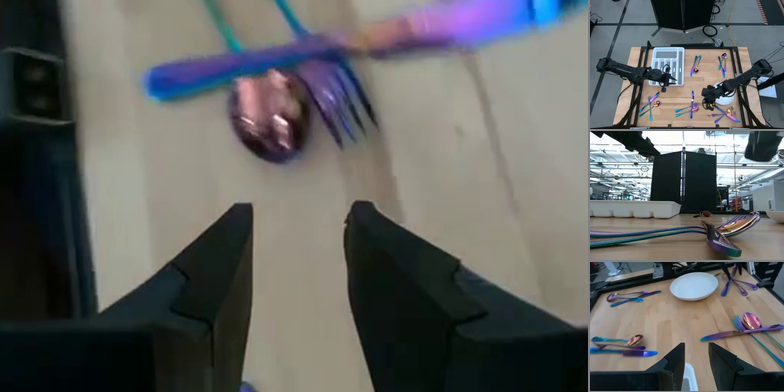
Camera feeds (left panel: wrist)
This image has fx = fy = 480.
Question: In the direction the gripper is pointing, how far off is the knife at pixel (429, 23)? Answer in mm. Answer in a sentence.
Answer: In the pointing direction, the distance still to close between the jaws and the knife at pixel (429, 23) is 138 mm.

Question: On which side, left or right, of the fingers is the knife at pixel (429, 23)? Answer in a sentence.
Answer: From the hand's current position, the knife at pixel (429, 23) is to the right.

